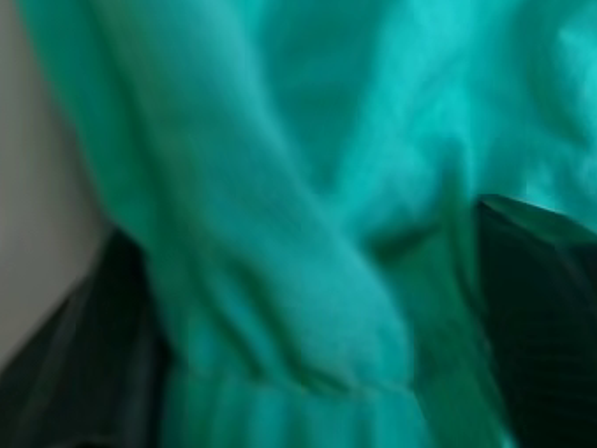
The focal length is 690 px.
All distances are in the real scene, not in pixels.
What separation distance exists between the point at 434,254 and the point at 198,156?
0.126 ft

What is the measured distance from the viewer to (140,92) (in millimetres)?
64

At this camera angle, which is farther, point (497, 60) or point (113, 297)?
point (497, 60)

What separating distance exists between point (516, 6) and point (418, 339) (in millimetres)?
51

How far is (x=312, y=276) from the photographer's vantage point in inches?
2.67

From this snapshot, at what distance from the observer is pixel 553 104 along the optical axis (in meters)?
0.099

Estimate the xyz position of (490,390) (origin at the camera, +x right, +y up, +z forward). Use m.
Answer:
(0.023, -0.020, 0.085)

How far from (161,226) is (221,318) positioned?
0.034 feet

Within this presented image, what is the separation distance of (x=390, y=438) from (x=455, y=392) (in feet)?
0.045

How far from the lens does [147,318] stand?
64mm

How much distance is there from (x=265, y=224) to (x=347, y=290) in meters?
0.011

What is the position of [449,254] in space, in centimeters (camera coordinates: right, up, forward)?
(2.0, -0.4, 9.0)

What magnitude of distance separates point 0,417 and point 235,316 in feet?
0.074

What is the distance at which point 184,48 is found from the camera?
0.063m

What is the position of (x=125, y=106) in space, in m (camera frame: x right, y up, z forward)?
(-0.017, 0.011, 0.067)

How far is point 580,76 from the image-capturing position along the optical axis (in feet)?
0.320

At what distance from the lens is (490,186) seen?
0.098m

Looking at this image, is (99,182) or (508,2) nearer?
(99,182)

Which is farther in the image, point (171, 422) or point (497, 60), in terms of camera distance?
point (497, 60)

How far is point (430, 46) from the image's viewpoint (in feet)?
0.288

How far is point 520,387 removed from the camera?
3.07 inches
